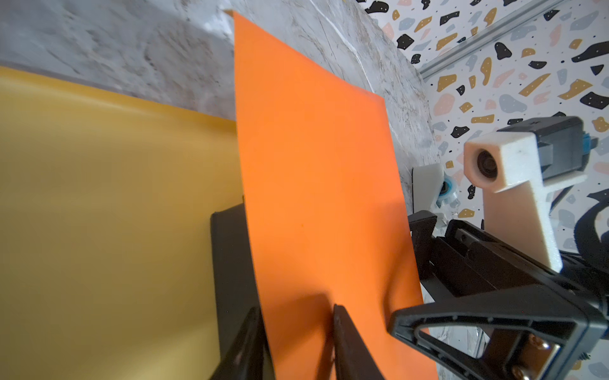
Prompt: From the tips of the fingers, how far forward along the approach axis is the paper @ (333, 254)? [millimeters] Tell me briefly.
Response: 15 millimetres from the fingertips.

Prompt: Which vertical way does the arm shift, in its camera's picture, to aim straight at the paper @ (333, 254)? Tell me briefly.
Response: The gripper should go up.

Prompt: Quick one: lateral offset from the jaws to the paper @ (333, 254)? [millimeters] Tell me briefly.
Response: Just about 15 millimetres right.

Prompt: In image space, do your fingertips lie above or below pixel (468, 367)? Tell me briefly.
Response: The fingertips appear above pixel (468, 367) in the picture.

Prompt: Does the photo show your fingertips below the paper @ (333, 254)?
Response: Yes.

